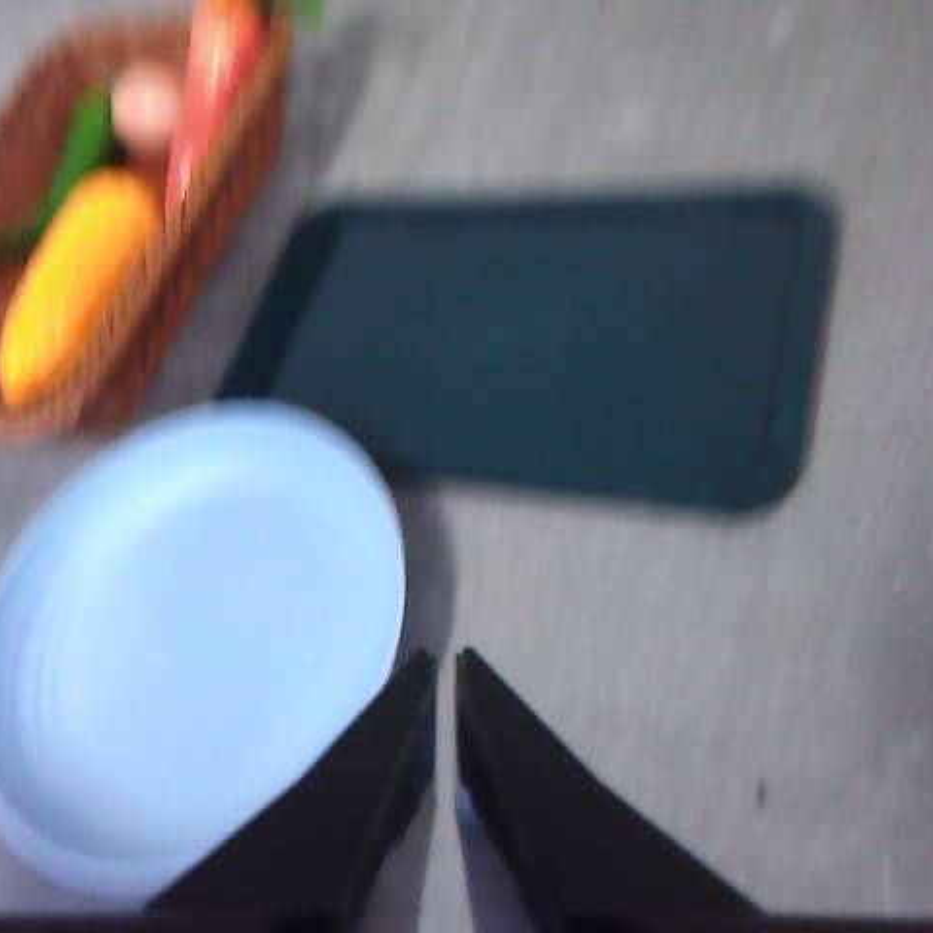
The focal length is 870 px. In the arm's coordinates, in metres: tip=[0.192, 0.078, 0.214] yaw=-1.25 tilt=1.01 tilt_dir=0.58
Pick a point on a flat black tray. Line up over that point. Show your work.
Flat black tray: at (562, 341)
Spot straight below the gripper: (675, 885)
Error right in the image: about -0.015 m
Error up in the image: about 0.211 m
Image right, in the arm's axes = (cos(yaw), sin(yaw)) = (cos(-1.25), sin(-1.25)) = (0.315, -0.949)
Image up, in the arm's axes = (-sin(yaw), cos(yaw)) = (0.949, 0.315)
Move = error right * image right + error up * image up = -0.015 * (0.315, -0.949) + 0.211 * (0.949, 0.315) = (0.196, 0.081) m
New position = tip + move = (0.192, 0.078) + (0.196, 0.081) = (0.388, 0.159) m
Length of the move = sqrt(0.196^2 + 0.081^2) = 0.212 m
Lined up already (within 0.02 m)? 0.212 >= 0.02, so no
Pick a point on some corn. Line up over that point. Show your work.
Corn: at (72, 286)
Spot straight below the gripper: (675, 885)
Error right in the image: about -0.236 m
Error up in the image: about 0.261 m
Image right, in the arm's axes = (cos(yaw), sin(yaw)) = (cos(-1.25), sin(-1.25)) = (0.315, -0.949)
Image up, in the arm's axes = (-sin(yaw), cos(yaw)) = (0.949, 0.315)
Move = error right * image right + error up * image up = -0.236 * (0.315, -0.949) + 0.261 * (0.949, 0.315) = (0.173, 0.306) m
New position = tip + move = (0.192, 0.078) + (0.173, 0.306) = (0.365, 0.384) m
Length of the move = sqrt(0.173^2 + 0.306^2) = 0.352 m
Lined up already (within 0.02 m)? 0.352 >= 0.02, so no
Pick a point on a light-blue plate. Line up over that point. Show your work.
Light-blue plate: at (183, 632)
Spot straight below the gripper: (675, 885)
Error right in the image: about -0.192 m
Error up in the image: about 0.105 m
Image right, in the arm's axes = (cos(yaw), sin(yaw)) = (cos(-1.25), sin(-1.25)) = (0.315, -0.949)
Image up, in the arm's axes = (-sin(yaw), cos(yaw)) = (0.949, 0.315)
Move = error right * image right + error up * image up = -0.192 * (0.315, -0.949) + 0.105 * (0.949, 0.315) = (0.039, 0.215) m
New position = tip + move = (0.192, 0.078) + (0.039, 0.215) = (0.231, 0.293) m
Length of the move = sqrt(0.039^2 + 0.215^2) = 0.219 m
Lined up already (within 0.02 m)? 0.219 >= 0.02, so no
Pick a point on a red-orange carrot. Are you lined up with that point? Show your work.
Red-orange carrot: at (216, 78)
Spot straight below the gripper: (675, 885)
Error right in the image: about -0.167 m
Error up in the image: about 0.374 m
Image right, in the arm's axes = (cos(yaw), sin(yaw)) = (cos(-1.25), sin(-1.25)) = (0.315, -0.949)
Image up, in the arm's axes = (-sin(yaw), cos(yaw)) = (0.949, 0.315)
Move = error right * image right + error up * image up = -0.167 * (0.315, -0.949) + 0.374 * (0.949, 0.315) = (0.302, 0.276) m
New position = tip + move = (0.192, 0.078) + (0.302, 0.276) = (0.494, 0.354) m
Length of the move = sqrt(0.302^2 + 0.276^2) = 0.409 m
Lined up (within 0.02 m)? 0.409 >= 0.02, so no
